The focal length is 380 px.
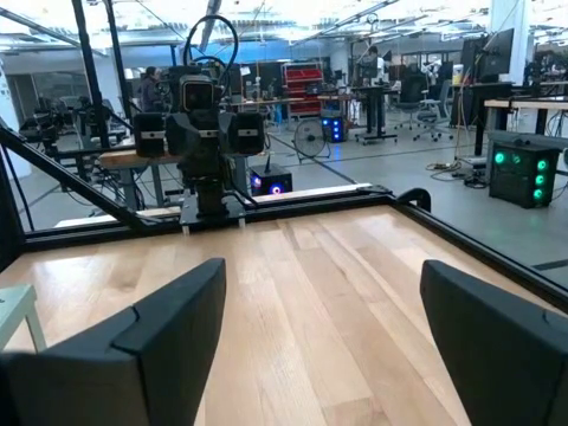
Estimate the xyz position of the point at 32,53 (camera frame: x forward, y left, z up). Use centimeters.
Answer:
(454.0, 296.4, 187.8)

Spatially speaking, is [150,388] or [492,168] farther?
[492,168]

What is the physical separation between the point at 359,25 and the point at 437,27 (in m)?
1.082

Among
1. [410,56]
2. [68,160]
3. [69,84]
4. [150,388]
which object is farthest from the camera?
[410,56]

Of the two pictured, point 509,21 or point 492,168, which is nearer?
point 492,168

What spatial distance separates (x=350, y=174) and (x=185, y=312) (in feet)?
13.411

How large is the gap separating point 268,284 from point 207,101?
0.289m

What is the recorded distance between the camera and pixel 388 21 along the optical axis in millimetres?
5107

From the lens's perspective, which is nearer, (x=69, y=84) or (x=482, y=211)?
(x=482, y=211)

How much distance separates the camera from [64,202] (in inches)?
140.13

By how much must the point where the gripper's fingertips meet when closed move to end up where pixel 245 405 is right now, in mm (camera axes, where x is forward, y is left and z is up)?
(215, 45, -144)

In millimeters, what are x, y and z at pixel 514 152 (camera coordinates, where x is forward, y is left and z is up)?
(3120, -1910, 505)

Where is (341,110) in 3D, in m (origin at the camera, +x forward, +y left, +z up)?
(5.154, -0.778, 1.381)

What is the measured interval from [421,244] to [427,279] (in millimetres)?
533

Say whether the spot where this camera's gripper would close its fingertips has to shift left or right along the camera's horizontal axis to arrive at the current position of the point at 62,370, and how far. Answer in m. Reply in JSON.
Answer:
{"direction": "left", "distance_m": 0.038}

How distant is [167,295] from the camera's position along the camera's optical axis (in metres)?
0.080

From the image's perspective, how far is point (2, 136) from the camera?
0.645 meters

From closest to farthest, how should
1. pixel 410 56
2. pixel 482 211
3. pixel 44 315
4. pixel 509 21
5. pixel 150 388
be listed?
pixel 150 388 → pixel 44 315 → pixel 482 211 → pixel 509 21 → pixel 410 56

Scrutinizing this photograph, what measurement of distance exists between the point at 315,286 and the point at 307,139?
14.811ft

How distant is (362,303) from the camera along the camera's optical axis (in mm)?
456

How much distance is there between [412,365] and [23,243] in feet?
2.278

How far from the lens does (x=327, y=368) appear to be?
357 mm

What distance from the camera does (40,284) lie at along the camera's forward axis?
1.888 feet

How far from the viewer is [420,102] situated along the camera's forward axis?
5.102 meters

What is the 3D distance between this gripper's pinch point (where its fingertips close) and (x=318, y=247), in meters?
0.516

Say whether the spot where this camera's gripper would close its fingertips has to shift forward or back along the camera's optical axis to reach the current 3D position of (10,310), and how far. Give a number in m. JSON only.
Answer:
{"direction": "forward", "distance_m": 0.123}

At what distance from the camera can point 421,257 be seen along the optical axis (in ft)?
1.832
